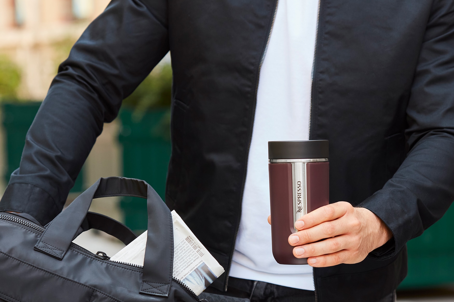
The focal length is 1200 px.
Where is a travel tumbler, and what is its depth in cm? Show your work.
Location: (295, 189)
Edges: (281, 262), (304, 141)
Size in pixels = √((304 - 281)² + (262 - 141)²) = 123 px
Physical size ≈ 16.2 cm
Depth = focal length · physical size / size in pixels = 1200 · 16.2 / 123 = 158.0 cm
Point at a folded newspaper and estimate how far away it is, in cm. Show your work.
Location: (183, 259)
Edges: (128, 243), (223, 270)
Size in pixels = √((223 - 128)² + (270 - 243)²) = 99 px
Physical size ≈ 13.3 cm
Depth = focal length · physical size / size in pixels = 1200 · 13.3 / 99 = 161.2 cm
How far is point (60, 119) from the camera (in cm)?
179.9
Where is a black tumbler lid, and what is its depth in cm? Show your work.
Location: (298, 149)
Edges: (268, 150), (328, 148)
Size in pixels = √((328 - 268)² + (150 - 148)²) = 60 px
Physical size ≈ 7.8 cm
Depth = focal length · physical size / size in pixels = 1200 · 7.8 / 60 = 156.0 cm
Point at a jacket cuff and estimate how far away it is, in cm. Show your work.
Location: (391, 222)
Edges: (381, 190), (395, 254)
Size in pixels = √((395 - 381)² + (254 - 190)²) = 66 px
Physical size ≈ 9.1 cm
Depth = focal length · physical size / size in pixels = 1200 · 9.1 / 66 = 165.5 cm
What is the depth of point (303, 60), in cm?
183.4
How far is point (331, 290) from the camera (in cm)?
185.1
